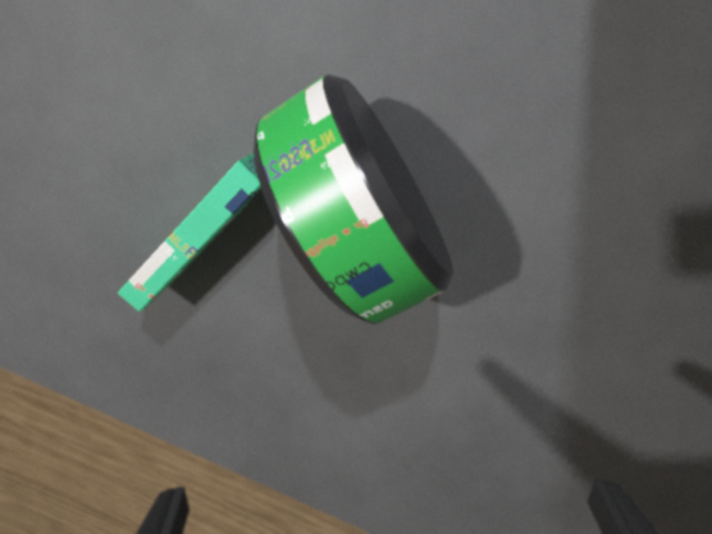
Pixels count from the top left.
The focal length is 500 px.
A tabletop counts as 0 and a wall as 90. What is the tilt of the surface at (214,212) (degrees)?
about 0°
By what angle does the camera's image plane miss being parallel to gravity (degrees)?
about 68°
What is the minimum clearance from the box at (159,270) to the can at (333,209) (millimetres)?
about 15 mm
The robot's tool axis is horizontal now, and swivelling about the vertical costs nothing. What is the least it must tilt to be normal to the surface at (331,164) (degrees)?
about 61°
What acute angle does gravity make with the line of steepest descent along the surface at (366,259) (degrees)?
about 79°
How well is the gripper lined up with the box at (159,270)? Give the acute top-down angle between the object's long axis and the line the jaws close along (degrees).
about 45°
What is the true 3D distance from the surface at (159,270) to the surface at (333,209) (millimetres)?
about 109 mm
